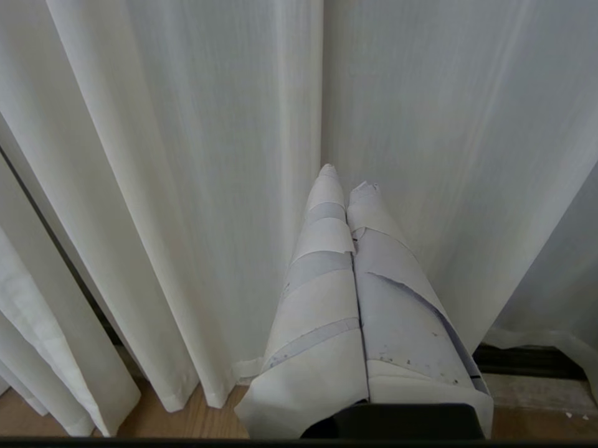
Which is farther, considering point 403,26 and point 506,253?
point 506,253

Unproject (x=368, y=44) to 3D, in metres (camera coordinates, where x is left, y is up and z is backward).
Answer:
(-0.082, 0.211, -0.476)

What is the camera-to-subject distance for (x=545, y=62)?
1.445 ft

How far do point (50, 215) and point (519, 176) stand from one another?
2.238ft

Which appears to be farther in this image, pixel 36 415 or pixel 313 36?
pixel 36 415

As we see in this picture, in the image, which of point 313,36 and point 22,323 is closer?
point 313,36

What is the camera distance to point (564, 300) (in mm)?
836

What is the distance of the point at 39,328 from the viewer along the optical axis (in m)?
0.653

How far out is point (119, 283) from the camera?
2.229 feet

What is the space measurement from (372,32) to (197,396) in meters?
0.880

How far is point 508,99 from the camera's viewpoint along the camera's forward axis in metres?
0.468

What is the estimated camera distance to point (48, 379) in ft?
2.530

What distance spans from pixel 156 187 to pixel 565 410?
0.983 metres

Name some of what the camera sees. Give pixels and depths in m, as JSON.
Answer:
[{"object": "curtains", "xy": [192, 187], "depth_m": 0.635}, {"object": "dark track", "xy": [527, 361], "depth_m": 0.971}]

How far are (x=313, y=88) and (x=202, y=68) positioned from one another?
15.1 cm

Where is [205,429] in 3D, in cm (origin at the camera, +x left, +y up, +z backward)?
(21.1, -46.8, -92.2)

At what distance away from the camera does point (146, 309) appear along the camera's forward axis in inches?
29.52

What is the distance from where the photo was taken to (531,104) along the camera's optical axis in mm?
477
